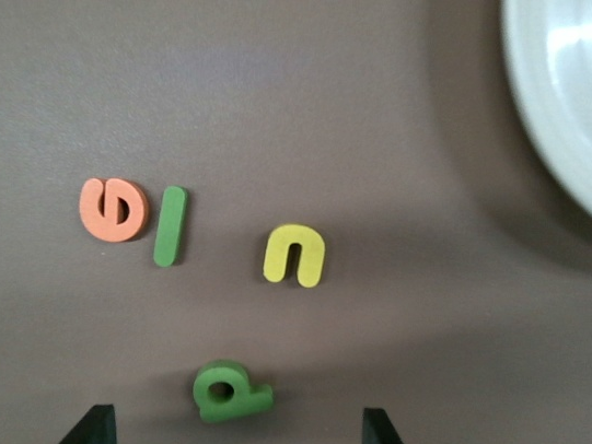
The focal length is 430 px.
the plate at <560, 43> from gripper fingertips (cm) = 18.6
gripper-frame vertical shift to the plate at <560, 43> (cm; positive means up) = 14.2
